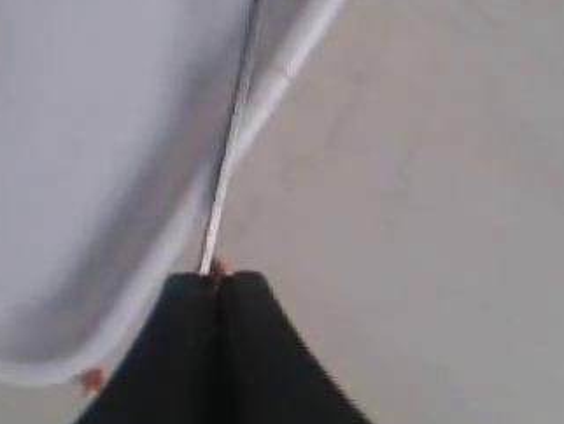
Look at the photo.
Q: How far is the surface at (510, 403) from where the picture was taken (millimetres)?
A: ~249 millimetres
Q: Could you estimate how far the surface at (289, 72) is from the camera (millimetres)?
A: ~218 millimetres
Q: How far off is the surface at (116, 419) from whoever took this picture (millimetres)?
A: ~82 millimetres
Q: Could you check if the surface at (333, 261) is closer to the camera than 100 millimetres? True or false?
A: false
Q: In this image, is the surface at (330, 261) over 300 millimetres away from the camera? True or false?
A: false
Q: the depth at the surface at (190, 174) (millimetres)?
A: ~229 millimetres
Q: What distance separates the surface at (491, 354) from the camera (millimetres)?
A: ~246 millimetres
